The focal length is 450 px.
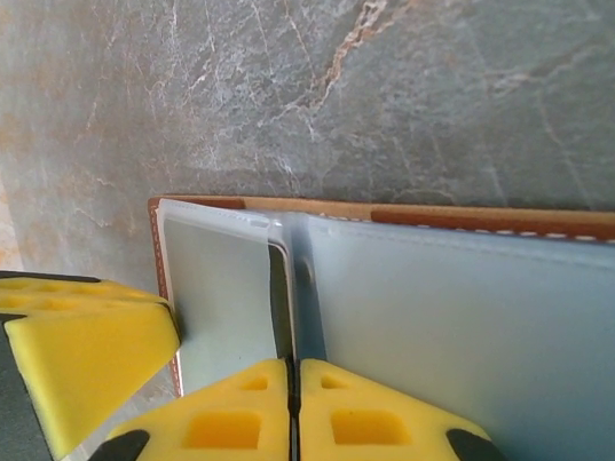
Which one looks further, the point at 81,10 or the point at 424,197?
the point at 81,10

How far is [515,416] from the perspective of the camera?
6.4 cm

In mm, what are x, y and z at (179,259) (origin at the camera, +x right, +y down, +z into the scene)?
(-35, 8, 122)

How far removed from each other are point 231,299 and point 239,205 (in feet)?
0.08

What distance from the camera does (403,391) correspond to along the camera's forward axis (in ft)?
0.26

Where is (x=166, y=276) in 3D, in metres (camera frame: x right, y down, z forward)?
(-0.041, 0.013, 0.131)

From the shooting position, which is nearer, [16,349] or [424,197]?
[424,197]

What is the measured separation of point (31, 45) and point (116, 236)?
131 millimetres

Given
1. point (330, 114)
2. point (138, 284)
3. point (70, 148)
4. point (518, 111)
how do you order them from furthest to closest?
1. point (70, 148)
2. point (138, 284)
3. point (330, 114)
4. point (518, 111)

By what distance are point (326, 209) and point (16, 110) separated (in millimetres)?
327

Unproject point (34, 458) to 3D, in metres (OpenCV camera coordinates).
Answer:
(-0.063, 0.053, 0.103)

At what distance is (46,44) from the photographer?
0.703 ft

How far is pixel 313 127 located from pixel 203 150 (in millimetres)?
46

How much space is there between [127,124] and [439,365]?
13.5cm

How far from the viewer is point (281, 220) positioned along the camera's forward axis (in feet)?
0.29

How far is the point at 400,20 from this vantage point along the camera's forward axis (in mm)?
66

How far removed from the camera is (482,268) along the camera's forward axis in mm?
62

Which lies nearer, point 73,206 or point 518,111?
point 518,111

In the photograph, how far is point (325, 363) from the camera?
0.285 feet

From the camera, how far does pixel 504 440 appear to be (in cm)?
6.6

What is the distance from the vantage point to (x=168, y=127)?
133 millimetres

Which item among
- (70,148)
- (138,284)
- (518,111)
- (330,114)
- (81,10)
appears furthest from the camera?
(70,148)
